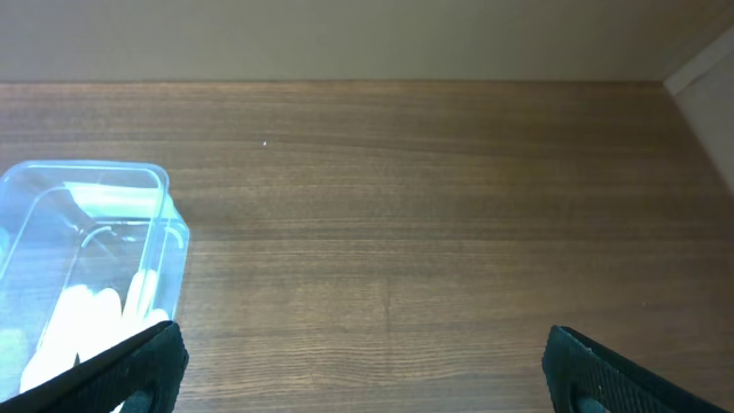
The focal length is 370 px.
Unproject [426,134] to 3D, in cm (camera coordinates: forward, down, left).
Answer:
(49.4, -9.3, -8.3)

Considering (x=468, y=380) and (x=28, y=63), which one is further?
(x=28, y=63)

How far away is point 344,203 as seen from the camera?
435 mm

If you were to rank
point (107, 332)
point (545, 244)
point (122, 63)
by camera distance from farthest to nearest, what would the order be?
point (122, 63) > point (545, 244) > point (107, 332)

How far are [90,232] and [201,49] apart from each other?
24.7 centimetres

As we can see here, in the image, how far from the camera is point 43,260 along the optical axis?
37.0 centimetres

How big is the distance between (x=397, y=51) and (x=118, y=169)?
0.35 m

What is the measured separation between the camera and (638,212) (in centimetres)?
46.7

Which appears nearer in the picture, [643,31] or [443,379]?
[443,379]

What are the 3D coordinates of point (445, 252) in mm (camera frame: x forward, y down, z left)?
(417, 54, -92)

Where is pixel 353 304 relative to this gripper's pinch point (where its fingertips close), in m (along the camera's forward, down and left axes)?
(0.286, 0.067, 0.010)

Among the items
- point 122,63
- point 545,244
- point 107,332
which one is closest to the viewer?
point 107,332

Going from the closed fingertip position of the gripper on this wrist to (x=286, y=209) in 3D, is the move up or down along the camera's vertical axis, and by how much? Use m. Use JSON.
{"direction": "up", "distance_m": 0.030}

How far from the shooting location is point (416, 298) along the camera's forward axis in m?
0.39

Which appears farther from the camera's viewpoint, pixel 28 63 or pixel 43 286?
pixel 28 63

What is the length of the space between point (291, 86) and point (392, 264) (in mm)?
284

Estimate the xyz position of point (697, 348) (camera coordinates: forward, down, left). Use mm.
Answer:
(391, 152, -354)

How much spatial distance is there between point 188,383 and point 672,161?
0.65m

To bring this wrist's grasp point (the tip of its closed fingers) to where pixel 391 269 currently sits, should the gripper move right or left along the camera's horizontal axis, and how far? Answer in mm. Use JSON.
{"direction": "right", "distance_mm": 30}

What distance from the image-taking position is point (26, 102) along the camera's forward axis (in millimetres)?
460

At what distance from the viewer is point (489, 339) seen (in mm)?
377

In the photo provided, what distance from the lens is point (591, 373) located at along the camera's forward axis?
0.08 metres

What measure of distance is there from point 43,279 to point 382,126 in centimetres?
40.6

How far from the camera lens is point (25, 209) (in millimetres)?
322

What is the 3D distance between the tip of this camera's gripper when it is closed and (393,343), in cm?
29.1

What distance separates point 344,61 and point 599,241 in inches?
15.37

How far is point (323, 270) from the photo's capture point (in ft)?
1.30
